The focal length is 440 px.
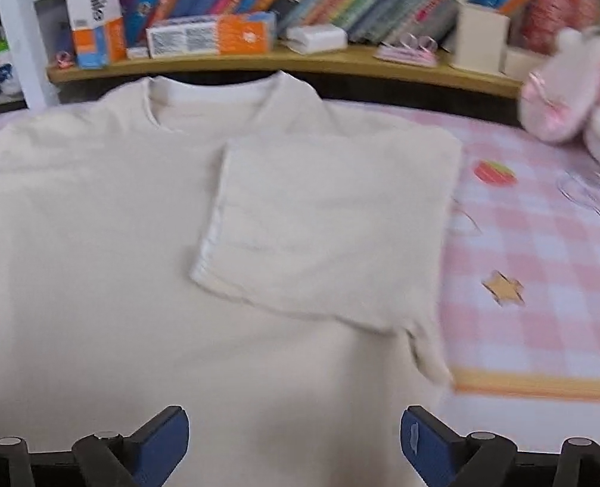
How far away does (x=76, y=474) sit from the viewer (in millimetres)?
73

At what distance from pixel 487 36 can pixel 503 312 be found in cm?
32.0

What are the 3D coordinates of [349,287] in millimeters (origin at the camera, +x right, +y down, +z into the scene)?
(26, 23, 233)

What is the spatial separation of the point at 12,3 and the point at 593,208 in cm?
67.5

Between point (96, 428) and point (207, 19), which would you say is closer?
point (96, 428)

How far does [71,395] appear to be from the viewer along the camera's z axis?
19.0 cm

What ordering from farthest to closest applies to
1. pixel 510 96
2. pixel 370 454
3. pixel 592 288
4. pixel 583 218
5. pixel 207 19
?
1. pixel 207 19
2. pixel 510 96
3. pixel 583 218
4. pixel 592 288
5. pixel 370 454

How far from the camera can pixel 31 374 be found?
20.0cm

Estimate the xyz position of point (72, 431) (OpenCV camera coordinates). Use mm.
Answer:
(-107, 85, 174)

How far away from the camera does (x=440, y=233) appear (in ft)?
0.858

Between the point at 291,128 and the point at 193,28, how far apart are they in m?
0.198

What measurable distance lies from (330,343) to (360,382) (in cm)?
2.6

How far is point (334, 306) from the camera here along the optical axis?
0.224 m

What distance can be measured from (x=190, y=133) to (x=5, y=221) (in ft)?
0.599

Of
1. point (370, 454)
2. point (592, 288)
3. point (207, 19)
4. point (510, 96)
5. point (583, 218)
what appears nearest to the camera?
point (370, 454)

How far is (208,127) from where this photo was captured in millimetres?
404

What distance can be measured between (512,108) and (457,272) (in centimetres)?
28.4

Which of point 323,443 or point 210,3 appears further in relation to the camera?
point 210,3

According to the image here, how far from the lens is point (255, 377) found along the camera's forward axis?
0.650 ft

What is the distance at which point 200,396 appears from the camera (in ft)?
0.625

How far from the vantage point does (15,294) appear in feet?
0.814

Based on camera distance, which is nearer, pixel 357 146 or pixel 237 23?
pixel 357 146

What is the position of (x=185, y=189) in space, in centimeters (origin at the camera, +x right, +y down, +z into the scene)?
(-8.5, -4.2, 32.2)
